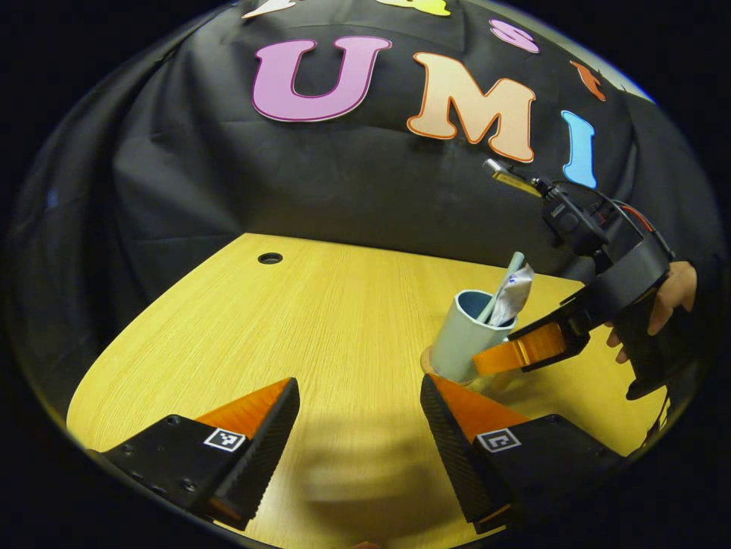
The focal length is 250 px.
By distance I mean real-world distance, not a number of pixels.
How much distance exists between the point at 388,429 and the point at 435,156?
551 millimetres

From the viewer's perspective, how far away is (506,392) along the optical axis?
0.764ft

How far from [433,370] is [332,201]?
1.431ft

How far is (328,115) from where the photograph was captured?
40.2 cm

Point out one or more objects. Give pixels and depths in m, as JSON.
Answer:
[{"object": "coaster", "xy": [426, 364], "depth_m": 0.272}, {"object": "cup", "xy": [461, 347], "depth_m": 0.222}]

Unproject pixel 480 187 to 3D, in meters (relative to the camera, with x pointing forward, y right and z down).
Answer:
(0.497, 0.272, -0.233)

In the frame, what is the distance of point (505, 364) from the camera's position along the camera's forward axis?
0.558ft

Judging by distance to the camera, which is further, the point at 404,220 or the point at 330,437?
the point at 404,220

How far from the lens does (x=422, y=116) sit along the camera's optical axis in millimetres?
407

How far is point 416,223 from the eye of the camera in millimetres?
552

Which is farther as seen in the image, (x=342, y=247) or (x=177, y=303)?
(x=342, y=247)

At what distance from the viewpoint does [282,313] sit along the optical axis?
32.4 cm

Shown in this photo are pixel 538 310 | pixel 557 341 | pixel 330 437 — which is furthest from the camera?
pixel 538 310

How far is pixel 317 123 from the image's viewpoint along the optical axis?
0.412 meters

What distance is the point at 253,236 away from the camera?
1.813 feet

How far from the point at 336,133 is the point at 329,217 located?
219 millimetres

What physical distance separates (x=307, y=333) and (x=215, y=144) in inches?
20.42

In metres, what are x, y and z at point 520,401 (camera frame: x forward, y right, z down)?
(0.217, 0.193, 0.177)
